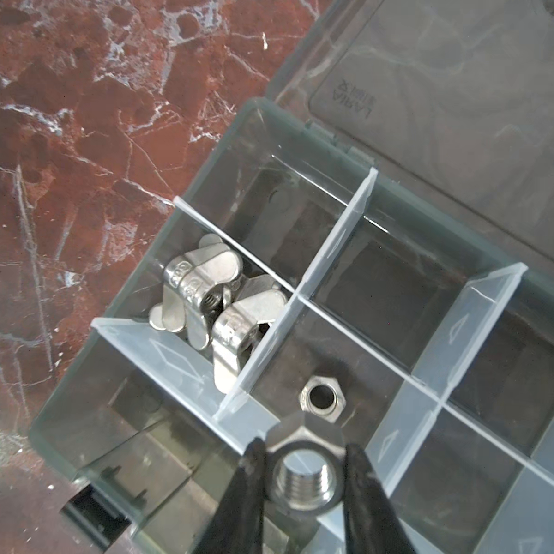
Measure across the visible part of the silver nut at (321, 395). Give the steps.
True size ≈ 2.5 cm
Opposite edges: (303, 388), (345, 405)
Size in the image = √((345 - 303)² + (405 - 388)²) = 45 px
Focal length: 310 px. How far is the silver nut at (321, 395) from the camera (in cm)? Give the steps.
Distance from the camera = focal length × true size / size in the image = 310 × 2.5 / 45 = 17.2 cm
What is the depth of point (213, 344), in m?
0.158
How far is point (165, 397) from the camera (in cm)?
19.5
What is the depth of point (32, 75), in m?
0.234
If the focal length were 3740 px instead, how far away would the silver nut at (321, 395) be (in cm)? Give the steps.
Distance from the camera = focal length × true size / size in the image = 3740 × 2.5 / 45 = 207.8 cm
